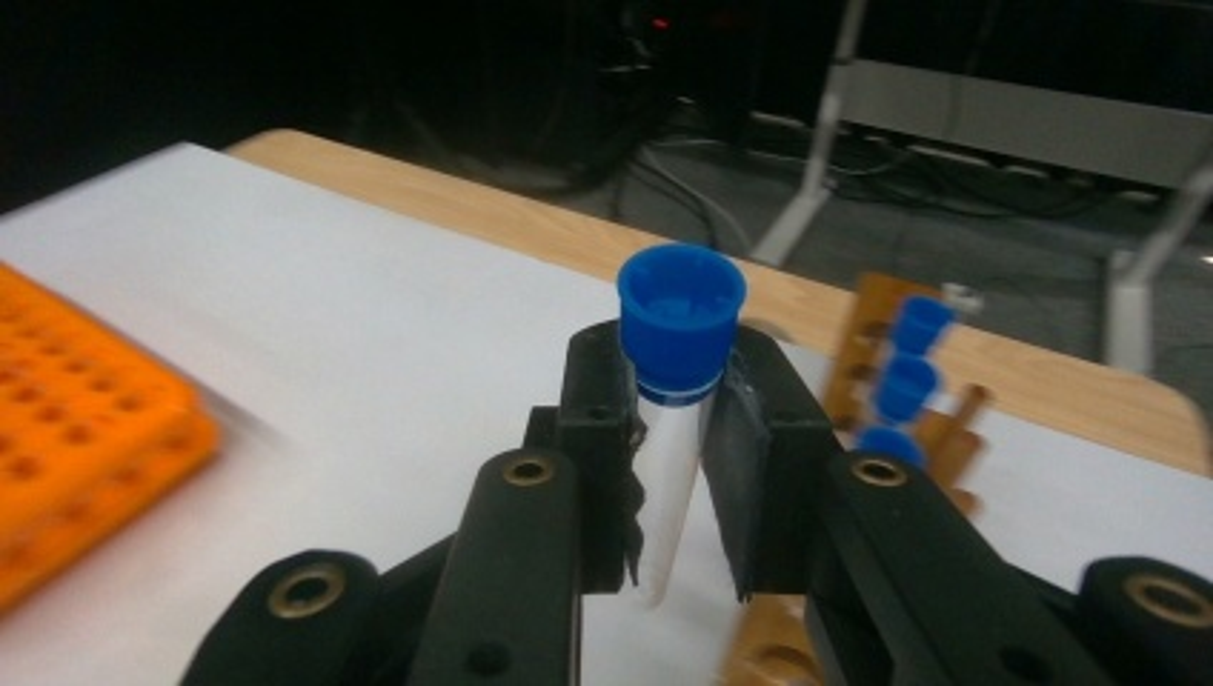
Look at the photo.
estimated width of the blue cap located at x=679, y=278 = 0.013 meters
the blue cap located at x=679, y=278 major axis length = 0.019 meters
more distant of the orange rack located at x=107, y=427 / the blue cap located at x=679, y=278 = the orange rack
